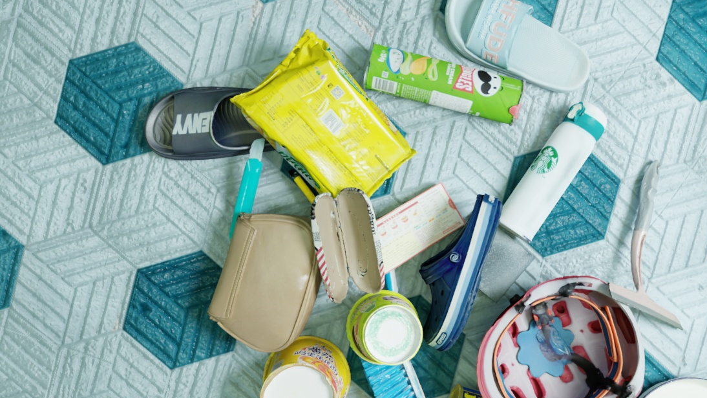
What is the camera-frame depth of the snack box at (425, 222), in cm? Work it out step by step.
Edge pixels: (380, 249), (455, 205)
Actual size parallel to the image plane ≈ 13.2 cm
Size in pixels = √((455 − 380)² + (249 − 205)²) = 87 px
Focal length ≈ 590 px
Distance from the camera = focal length × actual size / size in pixels = 590 × 13.2 / 87 = 89.5 cm
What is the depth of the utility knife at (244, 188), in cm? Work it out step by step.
Edge pixels: (254, 140), (230, 238)
Actual size parallel to the image plane ≈ 15.1 cm
Size in pixels = √((254 − 230)² + (238 − 140)²) = 101 px
Distance from the camera = focal length × actual size / size in pixels = 590 × 15.1 / 101 = 88.2 cm
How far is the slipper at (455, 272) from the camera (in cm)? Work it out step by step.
Edge pixels: (480, 194), (433, 348)
Actual size parallel to the image plane ≈ 23.6 cm
Size in pixels = √((480 − 433)² + (348 − 194)²) = 161 px
Distance from the camera = focal length × actual size / size in pixels = 590 × 23.6 / 161 = 86.5 cm
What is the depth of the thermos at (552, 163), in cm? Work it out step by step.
Edge pixels: (596, 106), (510, 232)
Actual size parallel to the image plane ≈ 23.1 cm
Size in pixels = √((596 − 510)² + (232 − 106)²) = 153 px
Distance from the camera = focal length × actual size / size in pixels = 590 × 23.1 / 153 = 89.1 cm
